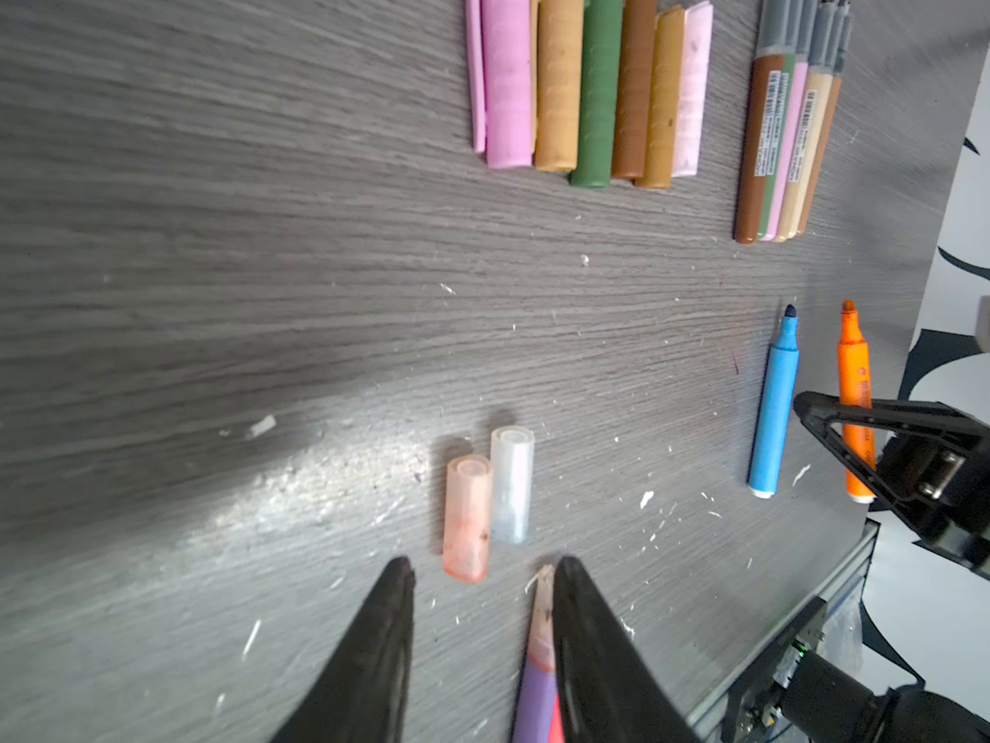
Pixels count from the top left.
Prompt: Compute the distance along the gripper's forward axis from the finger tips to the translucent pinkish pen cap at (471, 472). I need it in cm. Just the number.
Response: 4.5

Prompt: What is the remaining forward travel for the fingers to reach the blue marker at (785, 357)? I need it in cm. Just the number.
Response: 17.3

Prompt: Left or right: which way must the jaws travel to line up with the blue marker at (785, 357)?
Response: right

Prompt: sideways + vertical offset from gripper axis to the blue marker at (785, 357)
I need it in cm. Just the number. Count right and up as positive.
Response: (19.2, -4.3)

